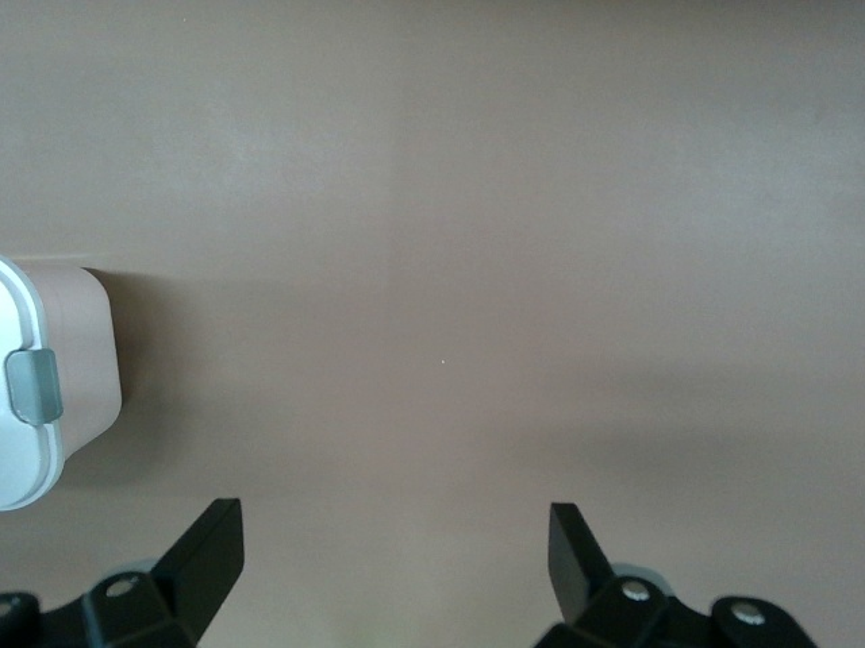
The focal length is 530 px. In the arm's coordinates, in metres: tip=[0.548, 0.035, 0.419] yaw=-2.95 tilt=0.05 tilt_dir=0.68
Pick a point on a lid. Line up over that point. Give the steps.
Lid: pixel (31, 405)
Spot straight below the gripper: (438, 327)
Offset right in the picture: about -0.337 m
Offset up in the picture: about -0.040 m
Picture right, in the arm's axes = (cos(yaw), sin(yaw)) = (cos(-2.95), sin(-2.95)) = (-0.982, -0.190)
Picture up, in the arm's axes = (-sin(yaw), cos(yaw)) = (0.190, -0.982)
Move = offset right * picture right + offset up * picture up = -0.337 * (-0.982, -0.190) + (-0.040) * (0.190, -0.982) = (0.323, 0.103) m
Target = tip + move = (0.548, 0.035) + (0.323, 0.103) = (0.871, 0.138) m
Distance to move = sqrt(0.323^2 + 0.103^2) = 0.339 m
Lined up already (within 0.02 m)? 0.339 >= 0.02, so no
